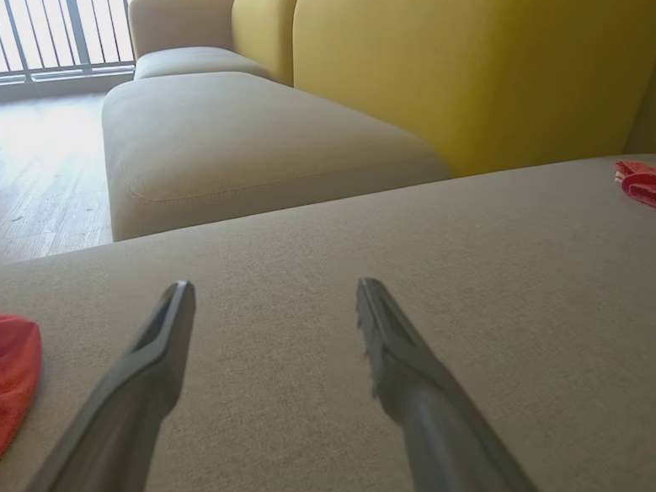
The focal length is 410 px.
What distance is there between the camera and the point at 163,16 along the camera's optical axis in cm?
231.9

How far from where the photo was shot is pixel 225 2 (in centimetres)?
231.7

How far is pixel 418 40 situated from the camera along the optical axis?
830mm

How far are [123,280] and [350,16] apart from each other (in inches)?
39.60

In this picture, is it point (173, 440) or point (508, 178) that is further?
point (508, 178)

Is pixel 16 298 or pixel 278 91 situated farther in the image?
pixel 278 91

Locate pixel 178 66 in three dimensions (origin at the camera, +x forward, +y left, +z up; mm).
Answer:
(1638, 628, 758)

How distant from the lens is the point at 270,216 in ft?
1.33

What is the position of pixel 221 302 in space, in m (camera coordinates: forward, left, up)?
(0.285, 0.075, -0.040)

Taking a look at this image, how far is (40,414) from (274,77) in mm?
1684

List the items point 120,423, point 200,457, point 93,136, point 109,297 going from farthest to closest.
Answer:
point 93,136 > point 109,297 > point 200,457 > point 120,423

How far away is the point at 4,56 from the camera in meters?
2.85

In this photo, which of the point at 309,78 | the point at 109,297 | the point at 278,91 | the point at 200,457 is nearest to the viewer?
the point at 200,457

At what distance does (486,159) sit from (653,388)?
57.0cm

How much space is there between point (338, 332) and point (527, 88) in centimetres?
61.4

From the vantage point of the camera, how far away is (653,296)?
30.1 cm

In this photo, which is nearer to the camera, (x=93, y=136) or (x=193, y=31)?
(x=93, y=136)

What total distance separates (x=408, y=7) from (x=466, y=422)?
945 mm

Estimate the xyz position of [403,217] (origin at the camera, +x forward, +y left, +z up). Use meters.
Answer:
(0.396, -0.069, 0.026)

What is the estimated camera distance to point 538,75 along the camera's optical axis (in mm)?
685

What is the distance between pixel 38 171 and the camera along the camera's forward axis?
1.58 meters

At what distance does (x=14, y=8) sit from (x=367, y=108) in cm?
333.8

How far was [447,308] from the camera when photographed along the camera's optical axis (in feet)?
0.93
